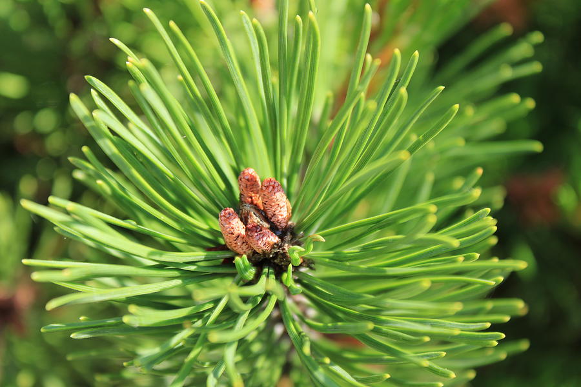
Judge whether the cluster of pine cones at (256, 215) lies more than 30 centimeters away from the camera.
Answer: No
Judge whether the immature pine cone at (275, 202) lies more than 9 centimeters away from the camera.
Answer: Yes
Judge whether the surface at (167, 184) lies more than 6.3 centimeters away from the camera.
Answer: Yes
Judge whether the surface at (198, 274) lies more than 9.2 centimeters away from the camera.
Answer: Yes
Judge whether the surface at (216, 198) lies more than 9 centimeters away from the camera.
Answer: Yes
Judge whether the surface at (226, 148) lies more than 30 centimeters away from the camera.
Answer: No
